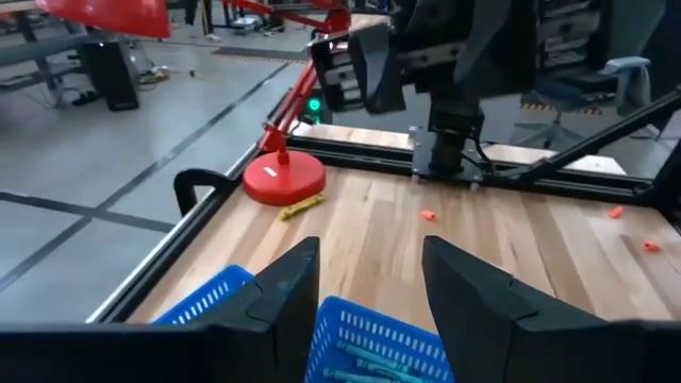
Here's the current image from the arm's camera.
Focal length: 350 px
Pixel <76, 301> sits 1440 mm from the camera.
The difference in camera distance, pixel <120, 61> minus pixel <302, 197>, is 2395 mm.
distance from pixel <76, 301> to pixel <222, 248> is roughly 1394 mm
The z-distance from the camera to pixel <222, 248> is 495 mm.
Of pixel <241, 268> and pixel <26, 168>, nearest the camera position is pixel <241, 268>.
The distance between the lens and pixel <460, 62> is 166 mm.
